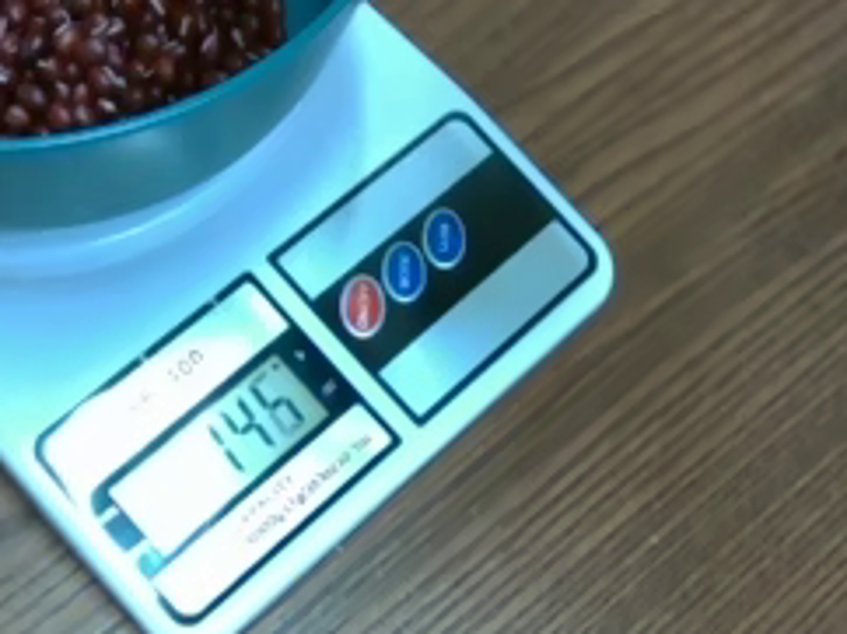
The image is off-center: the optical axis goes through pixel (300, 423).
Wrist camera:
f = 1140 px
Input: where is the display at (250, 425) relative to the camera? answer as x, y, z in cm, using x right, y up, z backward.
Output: (-1.2, 0.0, -26.8)
